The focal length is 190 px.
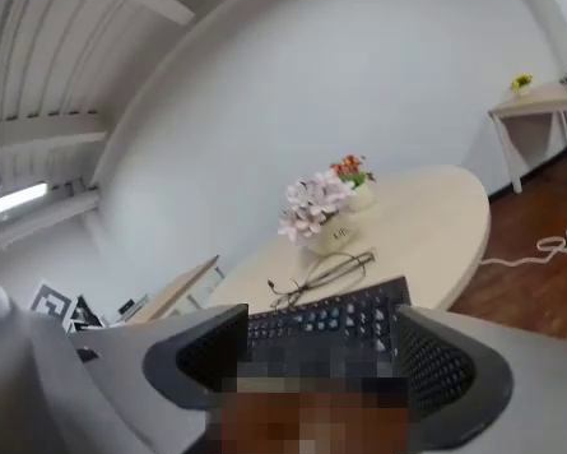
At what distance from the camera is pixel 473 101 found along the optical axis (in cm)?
79.5

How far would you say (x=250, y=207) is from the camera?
1.69 m

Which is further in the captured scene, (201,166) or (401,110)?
(201,166)

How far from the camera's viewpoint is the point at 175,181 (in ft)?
6.10

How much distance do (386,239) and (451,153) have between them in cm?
128.8

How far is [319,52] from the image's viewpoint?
105.3 cm

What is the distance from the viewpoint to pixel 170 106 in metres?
1.57

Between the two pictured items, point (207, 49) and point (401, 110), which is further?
point (207, 49)

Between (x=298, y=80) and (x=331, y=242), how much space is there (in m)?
1.30

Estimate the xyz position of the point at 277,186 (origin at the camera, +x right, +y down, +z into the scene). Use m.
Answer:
(-0.056, -0.322, 1.543)

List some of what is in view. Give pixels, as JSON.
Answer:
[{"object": "keyboard", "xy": [333, 320]}]

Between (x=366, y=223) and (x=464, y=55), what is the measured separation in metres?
1.59

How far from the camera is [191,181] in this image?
5.870ft

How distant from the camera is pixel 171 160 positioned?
70.06 inches

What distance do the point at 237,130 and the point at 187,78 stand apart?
0.75m

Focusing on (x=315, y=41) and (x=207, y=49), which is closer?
(x=315, y=41)

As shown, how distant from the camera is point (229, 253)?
1.97 meters

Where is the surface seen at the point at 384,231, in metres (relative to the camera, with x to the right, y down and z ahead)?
(0.239, 0.015, 0.422)
